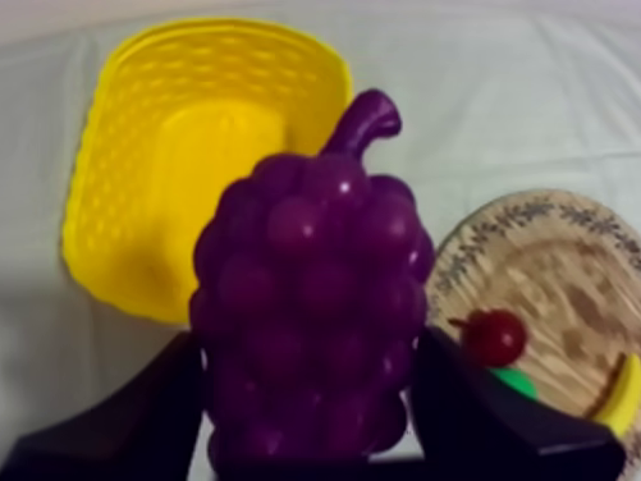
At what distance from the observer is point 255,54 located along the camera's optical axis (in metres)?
0.398

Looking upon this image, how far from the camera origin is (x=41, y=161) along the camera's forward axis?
43.0 centimetres

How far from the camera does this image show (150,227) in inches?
16.60

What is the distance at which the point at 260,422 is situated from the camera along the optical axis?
0.115 meters

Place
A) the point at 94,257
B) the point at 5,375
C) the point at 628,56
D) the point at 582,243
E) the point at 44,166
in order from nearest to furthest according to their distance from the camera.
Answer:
the point at 94,257
the point at 5,375
the point at 44,166
the point at 582,243
the point at 628,56

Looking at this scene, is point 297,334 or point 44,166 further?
point 44,166

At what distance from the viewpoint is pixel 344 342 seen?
112mm

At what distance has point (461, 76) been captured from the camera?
50.5 cm

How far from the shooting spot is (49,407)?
37.5cm

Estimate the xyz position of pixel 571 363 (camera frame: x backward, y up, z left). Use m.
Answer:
(-0.435, -0.121, -0.250)

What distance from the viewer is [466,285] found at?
0.437 meters

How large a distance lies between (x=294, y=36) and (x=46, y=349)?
345mm

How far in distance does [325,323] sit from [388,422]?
0.032m

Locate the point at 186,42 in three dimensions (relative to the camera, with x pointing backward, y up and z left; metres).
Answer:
(-0.376, 0.164, 0.110)

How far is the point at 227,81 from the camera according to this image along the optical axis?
435 millimetres

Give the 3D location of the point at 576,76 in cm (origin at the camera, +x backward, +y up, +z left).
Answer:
(-52.9, 20.2, -31.8)

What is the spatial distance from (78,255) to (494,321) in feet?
1.078

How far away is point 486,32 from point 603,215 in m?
0.250

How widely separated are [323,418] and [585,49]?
62.4 cm

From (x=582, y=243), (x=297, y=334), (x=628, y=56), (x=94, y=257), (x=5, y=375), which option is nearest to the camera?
(x=297, y=334)

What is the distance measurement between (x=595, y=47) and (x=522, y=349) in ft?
1.400

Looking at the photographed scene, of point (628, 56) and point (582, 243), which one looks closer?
point (582, 243)

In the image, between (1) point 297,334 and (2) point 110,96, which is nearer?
(1) point 297,334
